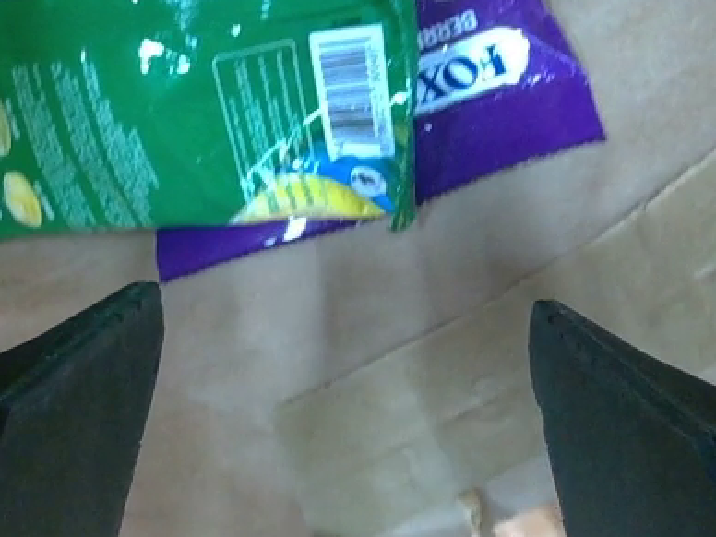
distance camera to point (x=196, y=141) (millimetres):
185
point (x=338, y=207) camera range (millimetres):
197
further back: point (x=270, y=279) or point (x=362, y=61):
point (x=270, y=279)
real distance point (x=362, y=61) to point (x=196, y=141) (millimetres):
48
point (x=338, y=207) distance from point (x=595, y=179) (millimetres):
67
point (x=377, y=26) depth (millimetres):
176
